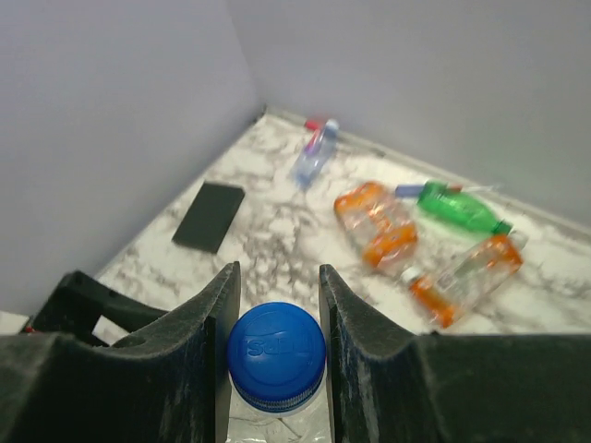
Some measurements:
The 3D distance between the surface at column 405, row 108 and the surface at column 121, row 118 comes to 554 mm.
In this image, the depth of the surface at column 276, row 48 is roughly 793 mm.
In this image, the depth of the surface at column 124, row 265 is roughly 769 mm.
Out of the surface at column 84, row 43 and the surface at column 152, row 225, the one further from the camera is the surface at column 152, row 225.
The surface at column 84, row 43 and the surface at column 276, row 48 are 375 mm apart.
The distance from the camera to the surface at column 121, row 118 is 709 mm.
Relative to the camera, the surface at column 405, row 108 sits at a depth of 686 mm.
